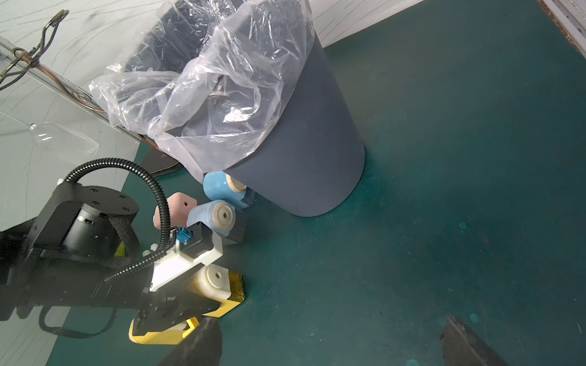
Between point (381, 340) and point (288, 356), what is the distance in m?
0.135

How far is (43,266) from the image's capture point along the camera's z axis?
0.935ft

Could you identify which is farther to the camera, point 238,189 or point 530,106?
point 238,189

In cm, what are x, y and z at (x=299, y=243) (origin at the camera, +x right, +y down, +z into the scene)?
(1.4, 9.4, 43.4)

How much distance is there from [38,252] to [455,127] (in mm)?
522

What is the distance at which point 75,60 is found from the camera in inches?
30.85

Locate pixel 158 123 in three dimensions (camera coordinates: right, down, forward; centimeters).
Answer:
(-11.6, -4.9, 24.7)

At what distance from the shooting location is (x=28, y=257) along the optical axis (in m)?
0.278

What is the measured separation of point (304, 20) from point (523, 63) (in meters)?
0.369

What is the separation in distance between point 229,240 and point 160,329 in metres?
0.165

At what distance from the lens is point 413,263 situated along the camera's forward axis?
0.321 metres

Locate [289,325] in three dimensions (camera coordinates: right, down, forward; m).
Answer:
(-0.002, 0.194, 0.379)

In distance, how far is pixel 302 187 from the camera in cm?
37.1

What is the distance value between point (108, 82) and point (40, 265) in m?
0.177

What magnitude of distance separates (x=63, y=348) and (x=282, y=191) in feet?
2.158

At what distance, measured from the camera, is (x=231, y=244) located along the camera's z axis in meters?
0.516

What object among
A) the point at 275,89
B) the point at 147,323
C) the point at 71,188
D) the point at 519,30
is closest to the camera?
the point at 275,89

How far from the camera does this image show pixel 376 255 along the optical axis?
0.353 metres

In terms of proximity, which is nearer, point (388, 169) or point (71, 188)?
point (71, 188)

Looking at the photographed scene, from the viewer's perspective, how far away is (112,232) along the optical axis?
0.320 m

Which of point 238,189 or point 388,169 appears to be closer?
point 388,169

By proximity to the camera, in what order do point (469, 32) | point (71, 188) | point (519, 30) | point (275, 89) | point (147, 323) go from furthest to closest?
point (469, 32)
point (519, 30)
point (147, 323)
point (71, 188)
point (275, 89)

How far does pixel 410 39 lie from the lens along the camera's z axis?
1.676ft
